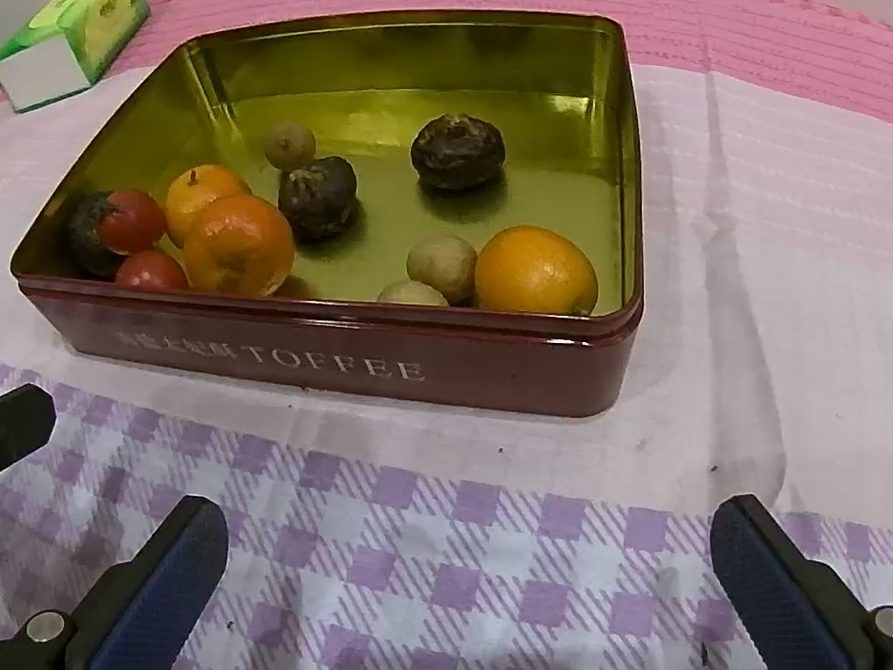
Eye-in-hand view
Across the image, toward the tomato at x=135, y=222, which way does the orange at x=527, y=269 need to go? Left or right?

Left

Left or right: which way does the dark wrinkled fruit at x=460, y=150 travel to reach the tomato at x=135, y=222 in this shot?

Left

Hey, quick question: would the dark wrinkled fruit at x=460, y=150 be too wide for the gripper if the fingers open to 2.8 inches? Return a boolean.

False

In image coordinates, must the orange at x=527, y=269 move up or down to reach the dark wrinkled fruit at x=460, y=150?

Up

